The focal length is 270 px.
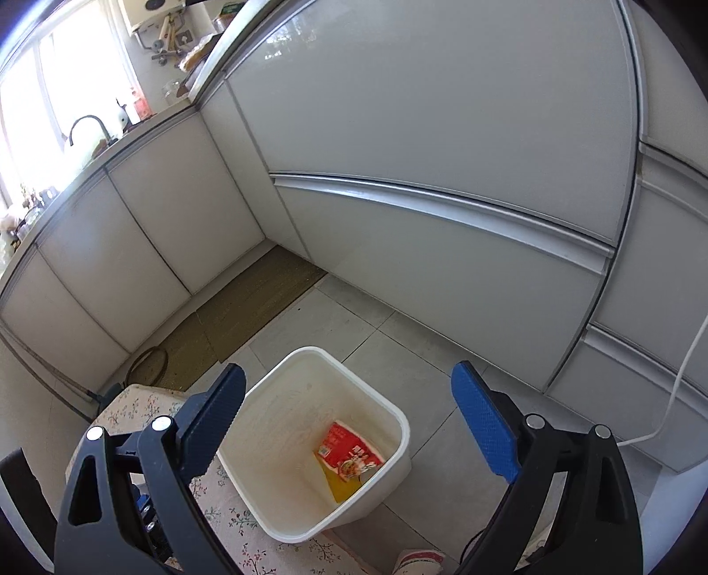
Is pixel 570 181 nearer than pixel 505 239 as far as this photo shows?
Yes

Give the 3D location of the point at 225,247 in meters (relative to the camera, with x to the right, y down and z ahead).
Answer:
(-0.509, -0.187, 1.039)

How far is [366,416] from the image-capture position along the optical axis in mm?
492

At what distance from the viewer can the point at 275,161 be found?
586 millimetres

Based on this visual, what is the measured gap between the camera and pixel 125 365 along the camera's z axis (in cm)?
87.9

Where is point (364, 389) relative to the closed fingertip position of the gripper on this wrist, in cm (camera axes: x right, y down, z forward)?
(1.9, 8.5, 20.0)

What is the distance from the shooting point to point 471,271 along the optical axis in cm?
36.1

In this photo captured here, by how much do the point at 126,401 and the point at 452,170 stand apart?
0.758 metres

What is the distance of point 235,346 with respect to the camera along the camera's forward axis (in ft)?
2.801

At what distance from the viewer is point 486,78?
166 mm

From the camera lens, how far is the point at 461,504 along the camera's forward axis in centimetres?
36.6

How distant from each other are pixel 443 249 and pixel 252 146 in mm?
560

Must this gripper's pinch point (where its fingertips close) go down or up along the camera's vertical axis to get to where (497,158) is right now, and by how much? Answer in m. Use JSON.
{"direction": "up", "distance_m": 0.172}

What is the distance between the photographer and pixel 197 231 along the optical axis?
0.931 meters

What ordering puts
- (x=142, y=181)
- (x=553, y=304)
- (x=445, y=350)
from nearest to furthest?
1. (x=553, y=304)
2. (x=445, y=350)
3. (x=142, y=181)

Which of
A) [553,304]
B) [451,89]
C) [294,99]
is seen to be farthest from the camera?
[294,99]

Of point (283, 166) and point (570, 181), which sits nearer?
point (570, 181)

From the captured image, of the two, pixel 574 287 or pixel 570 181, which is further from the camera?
pixel 574 287

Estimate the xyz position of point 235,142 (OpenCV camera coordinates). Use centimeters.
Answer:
(-34.4, -45.6, 68.7)

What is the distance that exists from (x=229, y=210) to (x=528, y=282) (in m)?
1.039

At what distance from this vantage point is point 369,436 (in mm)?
475

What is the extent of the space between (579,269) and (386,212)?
0.300 meters

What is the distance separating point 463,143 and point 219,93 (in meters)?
0.669

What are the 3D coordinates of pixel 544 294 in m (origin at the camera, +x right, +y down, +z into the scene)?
(0.242, 0.002, 0.274)

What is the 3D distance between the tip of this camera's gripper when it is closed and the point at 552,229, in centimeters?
24.4

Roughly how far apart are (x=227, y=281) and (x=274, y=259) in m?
0.234

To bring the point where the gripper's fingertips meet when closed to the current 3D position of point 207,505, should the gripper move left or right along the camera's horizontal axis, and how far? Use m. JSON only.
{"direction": "left", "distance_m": 0.195}
